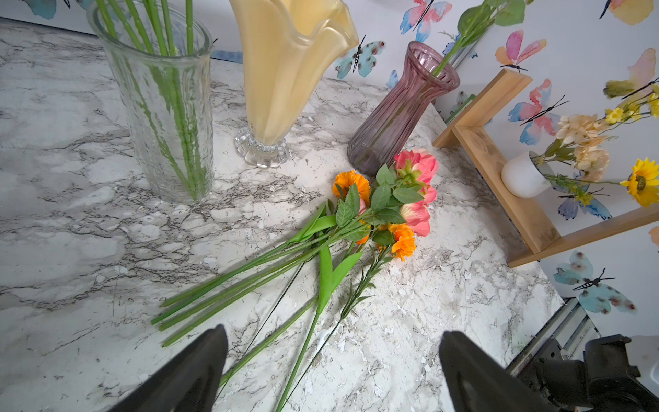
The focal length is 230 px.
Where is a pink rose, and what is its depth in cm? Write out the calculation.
Pixel: (415, 213)
Edges: (409, 204), (428, 233)
Size in the image = sqrt((428 - 409)^2 + (233 - 204)^2) = 35 px
Real size ≈ 5.9 cm
Distance from the camera = focal length * real size / size in the image = 230 * 5.9 / 35 = 38.8 cm
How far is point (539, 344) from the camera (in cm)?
46.5
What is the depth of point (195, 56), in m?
0.184
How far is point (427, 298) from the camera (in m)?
0.417
